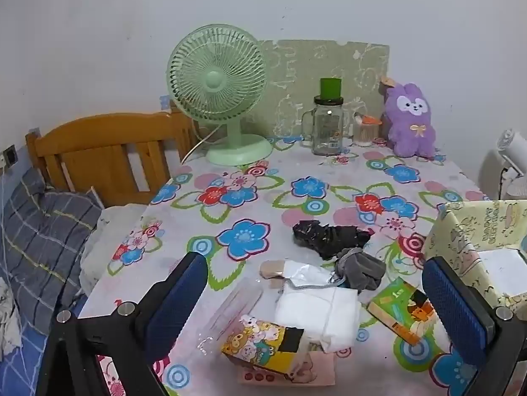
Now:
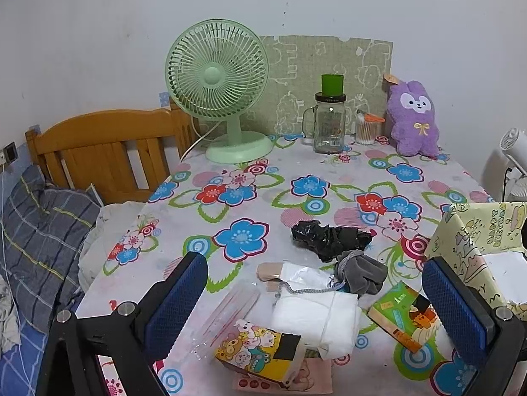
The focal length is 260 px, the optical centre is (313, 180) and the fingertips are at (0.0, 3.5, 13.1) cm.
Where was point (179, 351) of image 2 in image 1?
[184, 347]
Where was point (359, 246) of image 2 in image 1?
[358, 244]
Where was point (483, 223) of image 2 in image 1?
[478, 221]
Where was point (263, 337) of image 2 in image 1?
[267, 331]
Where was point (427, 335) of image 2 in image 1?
[425, 328]
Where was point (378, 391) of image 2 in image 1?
[379, 383]
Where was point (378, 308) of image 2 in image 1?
[378, 302]
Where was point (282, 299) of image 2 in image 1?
[284, 295]
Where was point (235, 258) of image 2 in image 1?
[238, 257]
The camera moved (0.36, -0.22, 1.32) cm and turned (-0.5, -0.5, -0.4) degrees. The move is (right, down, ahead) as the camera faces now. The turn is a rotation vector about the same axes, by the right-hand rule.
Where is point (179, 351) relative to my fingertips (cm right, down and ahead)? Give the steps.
In image 1: (184, 347)
Lens distortion: too large to triangulate
Depth ≈ 20.1 cm
Right of the camera ≈ -14.1 cm
Down from the camera ≈ 17.9 cm
From the fingertips = (right, down, depth) - fingertips = (-14.1, 17.9, 20.1) - (0.0, 3.5, 13.1) = (-14.1, 14.4, 7.0) cm
Is that point where the fingertips would close? no
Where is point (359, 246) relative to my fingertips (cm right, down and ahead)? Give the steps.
In image 1: (358, 244)
Lens distortion: small
With the camera's turn undone = (358, 244) rotated by (0.5, 0.5, 0.4) degrees = (360, 242)
Disparity in y = 242 - 246 = -4 px, too small to triangulate
Depth ≈ 31.7 cm
Right of the camera ≈ 5.8 cm
Down from the camera ≈ 8.4 cm
From the fingertips = (right, down, depth) - fingertips = (5.8, 8.4, 31.7) - (0.0, 3.5, 13.1) = (5.8, 4.9, 18.6) cm
Is that point where the fingertips would close? no
